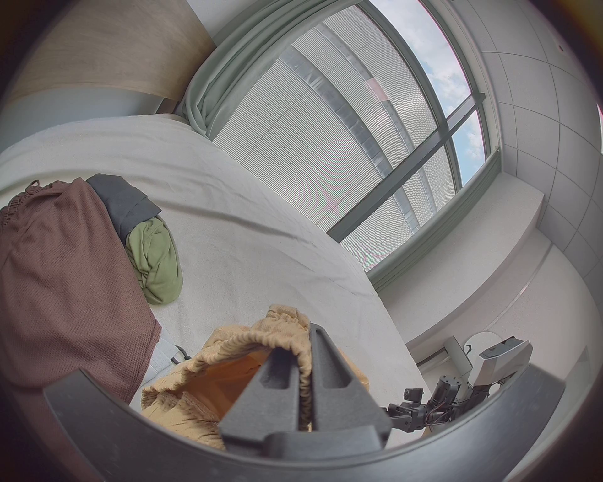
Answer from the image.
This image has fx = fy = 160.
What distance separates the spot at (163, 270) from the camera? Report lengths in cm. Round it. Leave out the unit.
19
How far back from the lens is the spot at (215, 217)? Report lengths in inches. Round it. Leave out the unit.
16
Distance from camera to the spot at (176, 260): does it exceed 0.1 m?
Yes.
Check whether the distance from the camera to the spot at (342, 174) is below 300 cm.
Yes.
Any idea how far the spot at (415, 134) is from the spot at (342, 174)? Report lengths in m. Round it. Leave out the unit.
0.85
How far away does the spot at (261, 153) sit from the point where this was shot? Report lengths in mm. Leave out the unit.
1042
